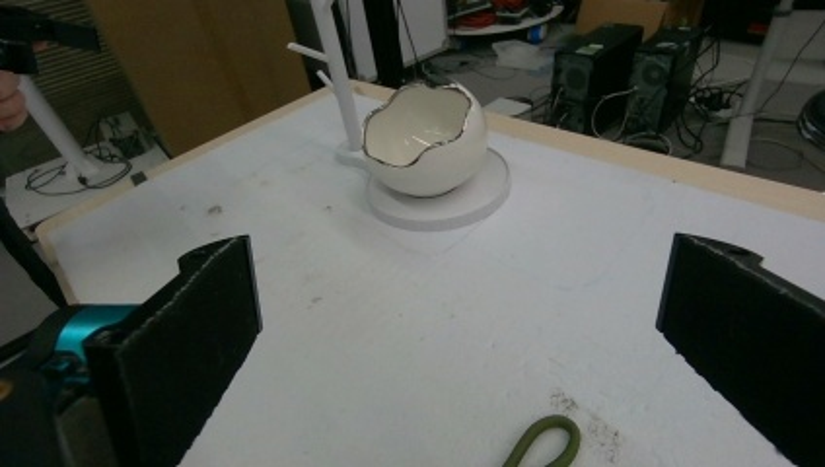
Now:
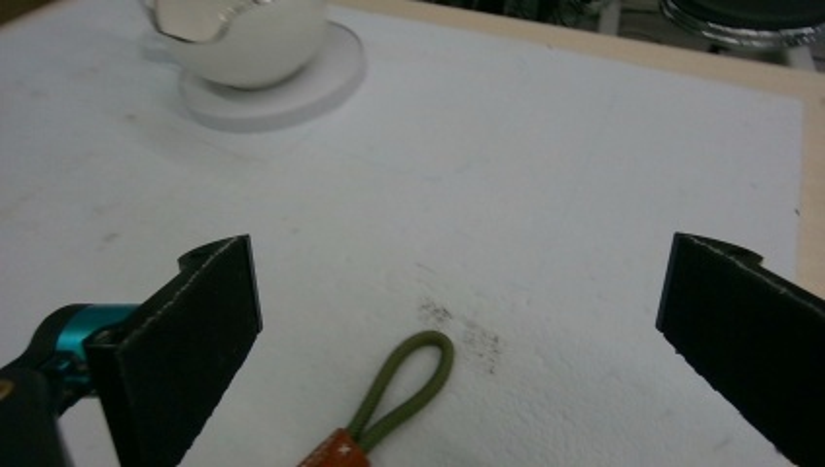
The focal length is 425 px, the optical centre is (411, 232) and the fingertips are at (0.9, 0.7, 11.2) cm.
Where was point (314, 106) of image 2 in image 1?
[469, 215]
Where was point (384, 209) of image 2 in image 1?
[523, 308]
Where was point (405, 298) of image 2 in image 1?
[539, 385]
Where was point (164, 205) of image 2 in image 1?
[353, 281]
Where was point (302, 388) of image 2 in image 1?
[456, 442]
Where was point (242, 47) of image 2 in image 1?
[423, 169]
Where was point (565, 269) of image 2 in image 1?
[681, 384]
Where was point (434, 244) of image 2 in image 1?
[565, 344]
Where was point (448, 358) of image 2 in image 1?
[574, 441]
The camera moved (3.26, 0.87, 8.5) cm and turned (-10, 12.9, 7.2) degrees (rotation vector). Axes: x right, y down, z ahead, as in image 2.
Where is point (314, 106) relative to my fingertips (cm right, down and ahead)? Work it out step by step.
Match in image 1: (469, 215)
Lens distortion: small
Corrected for the turn = (469, 215) rotated by (10, -12.9, -7.2) degrees = (366, 138)
Shift in x = 366 - 314 = 52 px
Pixels from centre = 366 - 411 = -45 px
Depth = (focal length × move right - pixels from centre × move ahead) / shift = (425 × 3.26 - (-45) × 8.5) / 52 = (1385.5 - (-382.5)) / 52 = 1768 / 52 = 34.0 cm
Right of the camera ≈ -7.9 cm
Down from the camera ≈ -10.2 cm
Offset = (right, down, depth) - fingertips = (-7.9, -10.2, 34.0) - (0.9, 0.7, 11.2) = (-8.8, -10.9, 22.8) cm
Between the fingers? no
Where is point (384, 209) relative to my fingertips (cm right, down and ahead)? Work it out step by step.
Match in image 1: (523, 308)
Lens distortion: small
Corrected for the turn = (523, 308) rotated by (10, -12.9, -7.2) degrees = (428, 224)
Shift in x = 428 - 384 = 44 px
Pixels from centre = 428 - 411 = 17 px
Depth = (focal length × move right - pixels from centre × move ahead) / shift = (425 × 3.26 - 17 × 8.5) / 44 = (1385.5 - 144.5) / 44 = 1241 / 44 = 28.2 cm
Right of the camera = (x - centre x) × depth / focal length = (384 - 411) × 28.2 / 425 = -1.8 cm
Down from the camera = (y - centre y) × depth / focal length = (209 - 232) × 28.2 / 425 = -1.5 cm
Offset = (right, down, depth) - fingertips = (-1.8, -1.5, 28.2) - (0.9, 0.7, 11.2) = (-2.7, -2.2, 17.0) cm
Between the fingers? no
